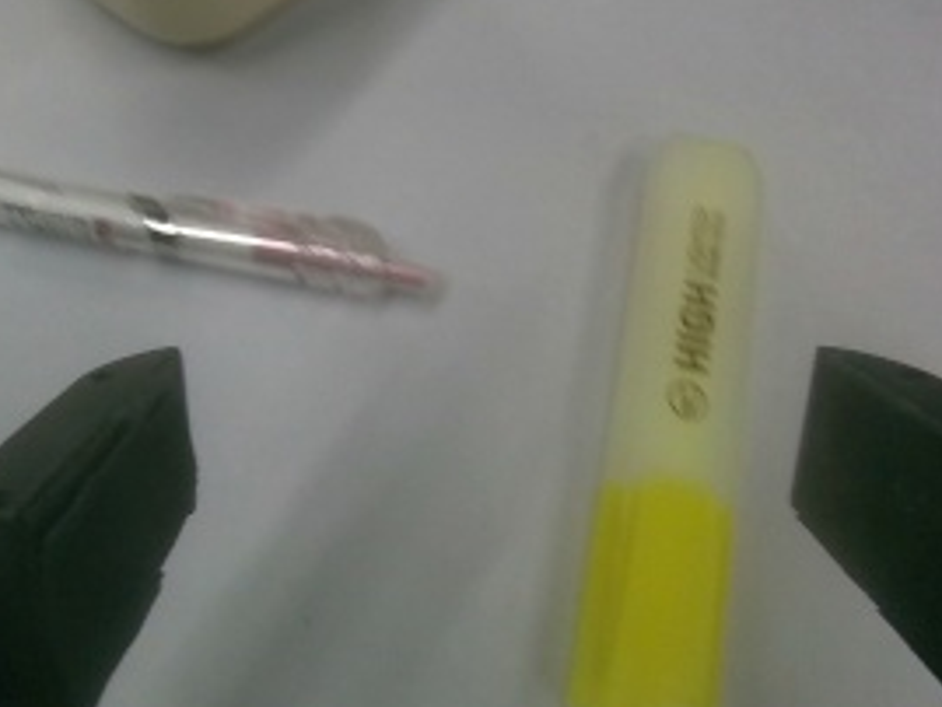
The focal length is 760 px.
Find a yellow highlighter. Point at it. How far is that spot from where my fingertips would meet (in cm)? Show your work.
Where the fingertips would meet: pixel (481, 390), depth ~ 11.4 cm
Yellow highlighter: pixel (649, 628), depth ~ 12.6 cm
Forward = object depth - fingertip depth = 12.6 - 11.4 = 1.2 cm
Right of the fingertips ~ 2.9 cm
Down from the fingertips ~ 4.1 cm
Straight-line distance = sqrt(forward**2 + right**2 + down**2) = sqrt(1.2**2 + 2.9**2 + 4.1**2) = 5.2 cm
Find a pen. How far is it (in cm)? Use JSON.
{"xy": [320, 253], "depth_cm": 15.6}
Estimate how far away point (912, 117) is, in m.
0.192
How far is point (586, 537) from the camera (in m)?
0.146
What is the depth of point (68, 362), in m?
0.153
